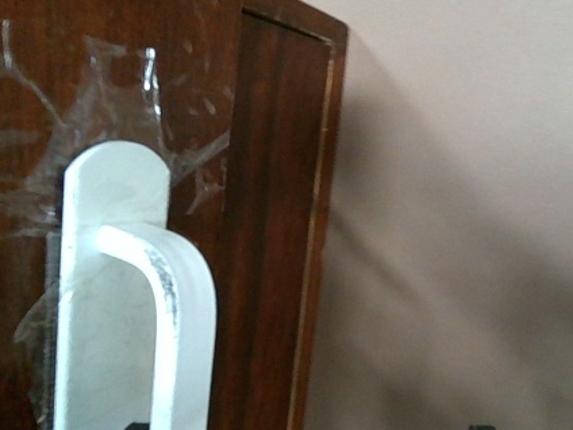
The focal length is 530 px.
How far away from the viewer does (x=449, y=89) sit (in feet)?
0.82

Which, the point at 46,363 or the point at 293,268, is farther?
the point at 293,268

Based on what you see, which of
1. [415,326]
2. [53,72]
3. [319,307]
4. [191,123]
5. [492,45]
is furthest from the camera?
[319,307]

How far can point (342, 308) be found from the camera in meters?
0.30

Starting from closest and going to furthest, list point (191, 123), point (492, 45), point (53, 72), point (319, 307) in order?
point (53, 72) → point (191, 123) → point (492, 45) → point (319, 307)

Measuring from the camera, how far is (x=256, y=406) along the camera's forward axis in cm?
28.4

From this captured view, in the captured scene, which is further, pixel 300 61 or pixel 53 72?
pixel 300 61

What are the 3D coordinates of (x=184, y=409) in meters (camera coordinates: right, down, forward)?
(-0.027, 0.051, 0.139)

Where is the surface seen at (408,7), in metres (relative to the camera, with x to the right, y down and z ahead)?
(0.061, -0.104, 0.261)

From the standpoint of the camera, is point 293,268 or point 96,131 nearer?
point 96,131

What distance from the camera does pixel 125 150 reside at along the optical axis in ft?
0.58

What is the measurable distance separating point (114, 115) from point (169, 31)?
0.124ft

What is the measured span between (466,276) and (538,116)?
8.2cm

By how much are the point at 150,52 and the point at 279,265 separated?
0.421ft

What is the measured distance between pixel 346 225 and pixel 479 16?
0.12m

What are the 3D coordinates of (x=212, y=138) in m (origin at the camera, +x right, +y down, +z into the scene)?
(-0.029, -0.030, 0.216)

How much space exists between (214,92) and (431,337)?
0.528ft

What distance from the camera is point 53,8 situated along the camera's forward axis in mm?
164

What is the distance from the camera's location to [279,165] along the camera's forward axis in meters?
0.26

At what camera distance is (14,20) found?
0.515ft

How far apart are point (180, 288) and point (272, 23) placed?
14.7 centimetres

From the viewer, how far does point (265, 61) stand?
0.792 ft

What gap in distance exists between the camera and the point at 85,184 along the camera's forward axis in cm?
16.6
